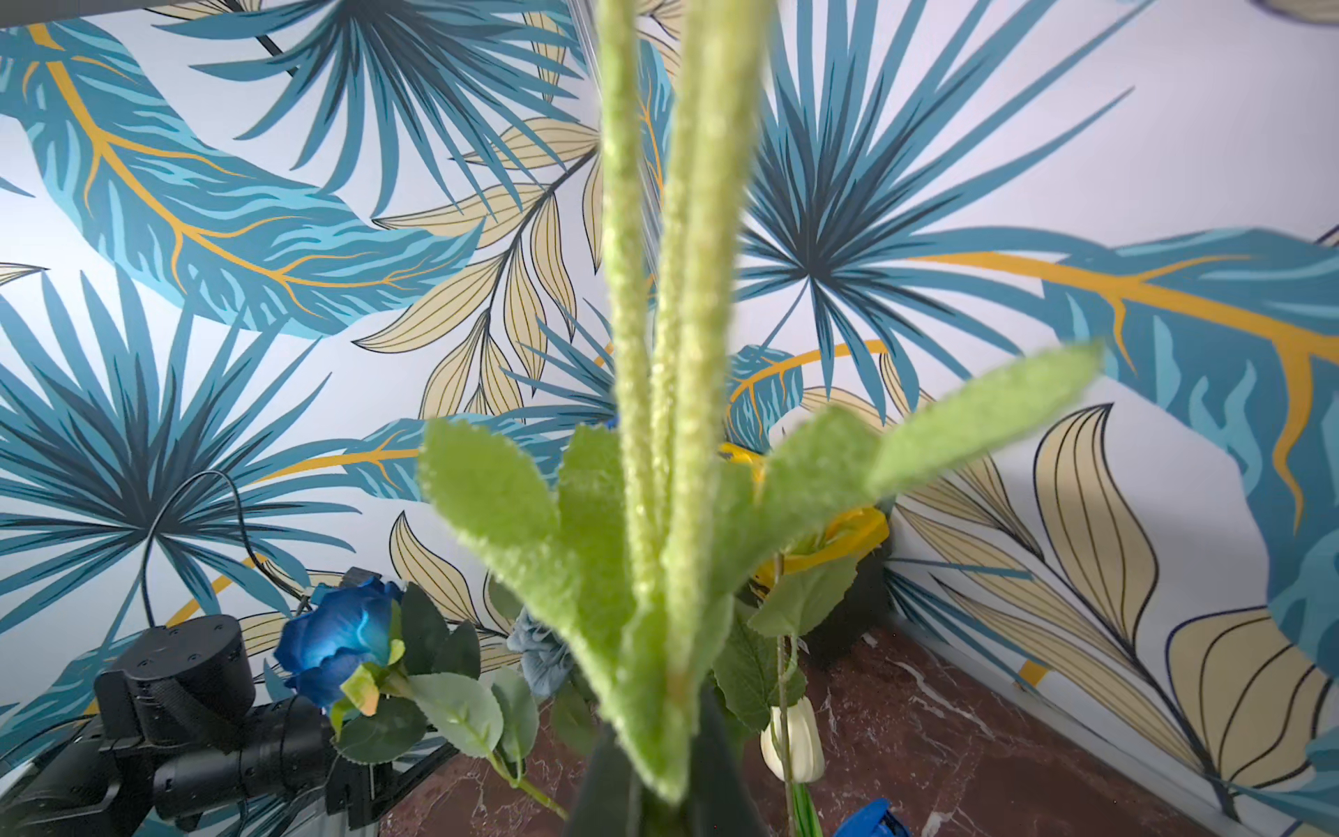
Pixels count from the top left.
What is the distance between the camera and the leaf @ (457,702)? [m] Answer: Its depth is about 0.248 m.
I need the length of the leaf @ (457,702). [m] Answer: around 0.049 m
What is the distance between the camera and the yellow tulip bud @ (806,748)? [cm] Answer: Depth: 27.8 cm.
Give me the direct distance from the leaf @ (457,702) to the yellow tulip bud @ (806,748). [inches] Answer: 7.9 in
